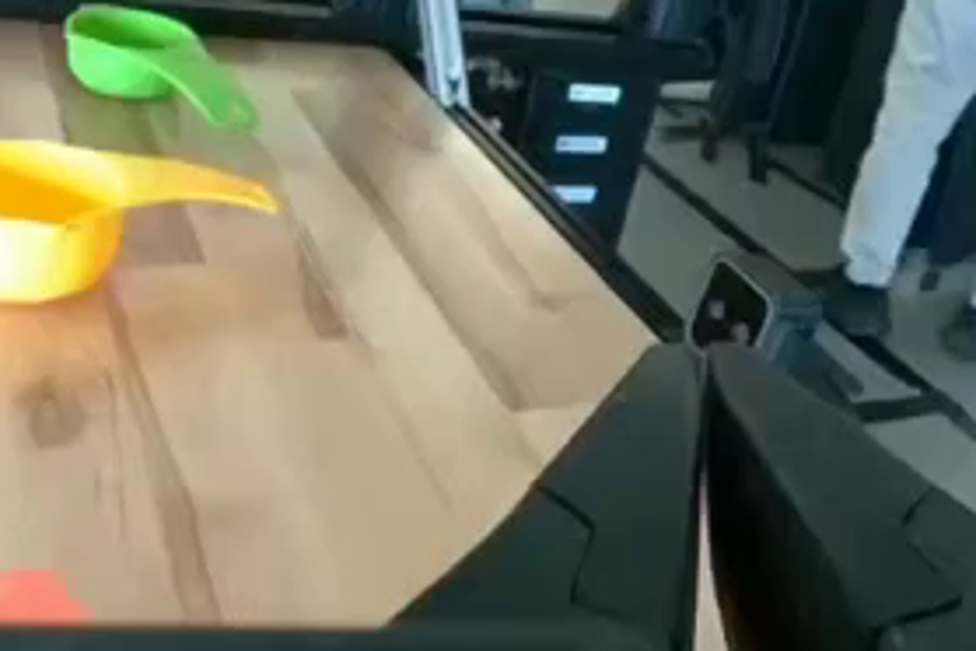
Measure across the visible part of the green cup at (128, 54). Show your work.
True size ≈ 9.3 cm
Endpoints: (67, 38), (236, 83)
Size in the image = √((236 − 67)² + (83 − 38)²) = 175 px
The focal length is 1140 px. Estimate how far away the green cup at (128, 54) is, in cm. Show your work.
Depth = focal length × true size / size in the image = 1140 × 9.3 / 175 = 60.6 cm
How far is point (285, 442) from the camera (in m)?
0.385
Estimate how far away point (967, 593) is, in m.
0.061
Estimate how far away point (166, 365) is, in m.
0.409
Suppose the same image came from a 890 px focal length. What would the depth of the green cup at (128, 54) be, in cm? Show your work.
Depth = focal length × true size / size in the image = 890 × 9.3 / 175 = 47.3 cm
